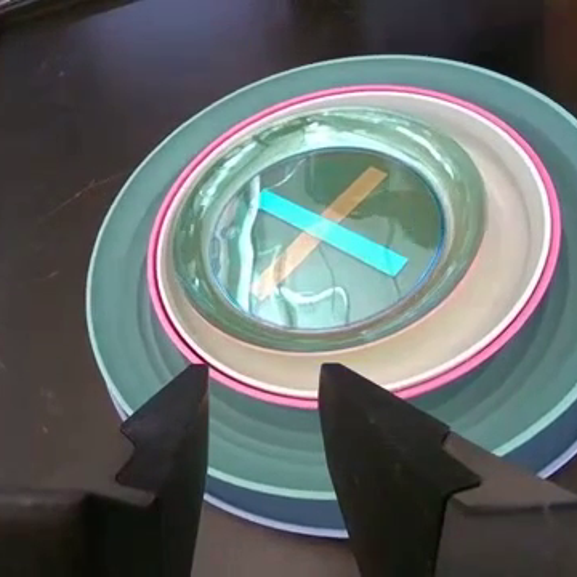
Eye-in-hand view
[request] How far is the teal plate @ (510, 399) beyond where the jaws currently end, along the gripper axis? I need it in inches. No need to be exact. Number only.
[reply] 3
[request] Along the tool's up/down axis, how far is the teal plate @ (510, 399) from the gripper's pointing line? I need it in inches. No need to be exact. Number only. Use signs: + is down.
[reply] 2
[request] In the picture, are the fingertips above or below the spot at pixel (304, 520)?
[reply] above
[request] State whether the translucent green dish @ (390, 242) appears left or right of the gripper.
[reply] right
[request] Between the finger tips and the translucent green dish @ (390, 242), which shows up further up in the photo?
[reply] the translucent green dish @ (390, 242)
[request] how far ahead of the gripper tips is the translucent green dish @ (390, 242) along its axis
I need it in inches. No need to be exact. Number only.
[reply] 6
